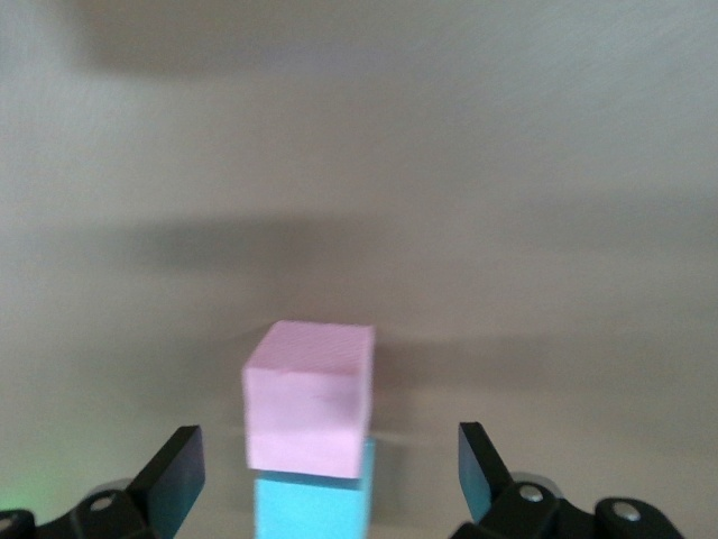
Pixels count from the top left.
1. If the fingertips moved straight toward the light blue block near x=297, y=505 and could travel 7 cm, would they fall short of it?
1) No
2) Yes
2)
2. As the camera sees it, how much left or right, up or down, and forward or back does the pink block near x=307, y=373 need to travel to get to the light blue block near x=297, y=505?
1) 0.9 cm left, 7.8 cm up, 2.6 cm forward
2) 0.9 cm left, 7.8 cm down, 2.6 cm forward
2)
